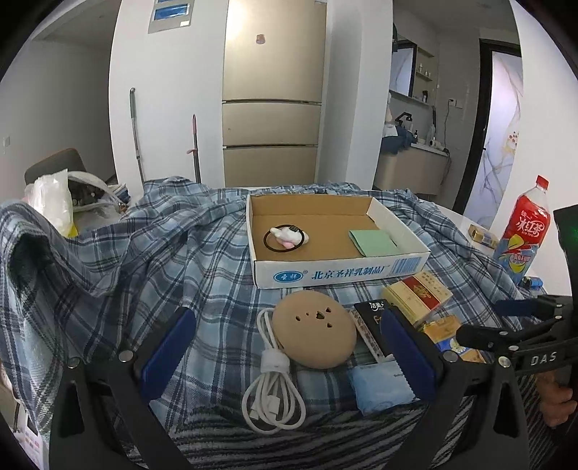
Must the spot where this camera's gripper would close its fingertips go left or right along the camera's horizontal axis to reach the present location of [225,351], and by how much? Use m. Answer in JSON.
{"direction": "left", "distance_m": 0.056}

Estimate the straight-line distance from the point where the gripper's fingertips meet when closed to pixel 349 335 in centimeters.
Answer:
8.8

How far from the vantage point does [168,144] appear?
52.37 inches

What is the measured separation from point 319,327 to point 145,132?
1.734 m

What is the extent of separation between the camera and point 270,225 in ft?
1.176

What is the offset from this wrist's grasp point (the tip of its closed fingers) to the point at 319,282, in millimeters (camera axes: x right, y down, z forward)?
(35, 10, 119)

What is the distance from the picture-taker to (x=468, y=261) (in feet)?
0.938

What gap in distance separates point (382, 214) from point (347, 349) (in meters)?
0.277

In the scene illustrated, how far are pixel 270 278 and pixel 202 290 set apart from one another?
0.078 m

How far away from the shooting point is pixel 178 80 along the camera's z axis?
1.080 m

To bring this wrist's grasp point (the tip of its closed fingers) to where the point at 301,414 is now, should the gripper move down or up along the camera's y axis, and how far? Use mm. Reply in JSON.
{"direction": "down", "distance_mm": 82}

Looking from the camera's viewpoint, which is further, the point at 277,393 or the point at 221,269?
the point at 221,269

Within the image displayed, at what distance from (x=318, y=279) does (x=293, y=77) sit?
1.097 metres

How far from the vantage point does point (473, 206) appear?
147.0 centimetres

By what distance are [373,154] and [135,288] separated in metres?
1.503

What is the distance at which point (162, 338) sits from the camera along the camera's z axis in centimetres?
7.2

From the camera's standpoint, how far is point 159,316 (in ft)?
0.645

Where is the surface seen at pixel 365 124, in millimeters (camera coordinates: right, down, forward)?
(484, -753, 1204)

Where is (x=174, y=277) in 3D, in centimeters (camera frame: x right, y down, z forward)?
(-14.2, 4.1, 24.7)

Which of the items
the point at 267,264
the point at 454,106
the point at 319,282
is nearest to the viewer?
the point at 267,264

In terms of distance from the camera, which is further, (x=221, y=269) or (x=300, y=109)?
(x=300, y=109)

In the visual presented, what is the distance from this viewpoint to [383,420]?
0.109 metres

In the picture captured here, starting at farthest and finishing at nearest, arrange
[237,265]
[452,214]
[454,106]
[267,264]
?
1. [454,106]
2. [452,214]
3. [237,265]
4. [267,264]

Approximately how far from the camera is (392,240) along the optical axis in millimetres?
348

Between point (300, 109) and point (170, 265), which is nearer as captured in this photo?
point (170, 265)

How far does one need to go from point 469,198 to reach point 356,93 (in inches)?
55.14

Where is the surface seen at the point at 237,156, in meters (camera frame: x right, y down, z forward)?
(-0.270, -0.459, 1.083)
